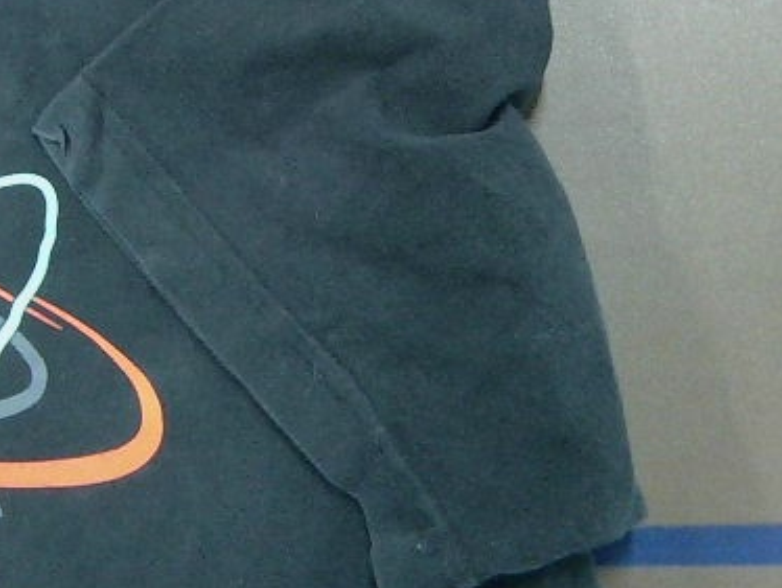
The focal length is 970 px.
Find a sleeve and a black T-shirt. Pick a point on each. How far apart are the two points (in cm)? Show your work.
Sleeve: pixel (306, 147), depth: about 27.8 cm
Black T-shirt: pixel (105, 298), depth: about 29.7 cm
Offset across the image: about 7.6 cm
Depth offset = 29.7 - 27.8 = 1.9 cm
Total distance = sqrt(offset across the image^2 + depth offset^2) = sqrt(7.6^2 + 1.9^2) = 7.8 cm
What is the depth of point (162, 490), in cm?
28.1
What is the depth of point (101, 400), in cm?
29.1
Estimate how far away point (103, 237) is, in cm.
30.0
